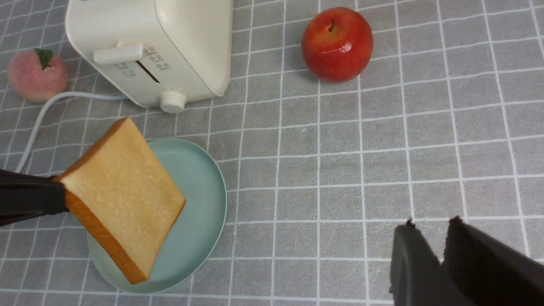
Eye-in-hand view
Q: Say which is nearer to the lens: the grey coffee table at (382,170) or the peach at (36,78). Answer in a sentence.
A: Looking at the grey coffee table at (382,170) and the peach at (36,78), the camera sits closer to the grey coffee table.
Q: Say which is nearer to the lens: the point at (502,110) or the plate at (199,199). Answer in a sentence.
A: Looking at the point at (502,110) and the plate at (199,199), the camera sits closer to the point at (502,110).
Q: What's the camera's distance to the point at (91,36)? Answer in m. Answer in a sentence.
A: The z-distance from the camera to the point at (91,36) is 0.383 meters.
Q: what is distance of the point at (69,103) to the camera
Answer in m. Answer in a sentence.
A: The point at (69,103) sits 0.587 meters from the camera.
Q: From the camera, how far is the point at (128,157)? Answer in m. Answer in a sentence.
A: The point at (128,157) is at a depth of 0.365 meters.
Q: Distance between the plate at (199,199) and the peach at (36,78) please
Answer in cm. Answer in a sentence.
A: Taking depth into account, the plate at (199,199) and the peach at (36,78) are 31.2 centimeters apart.
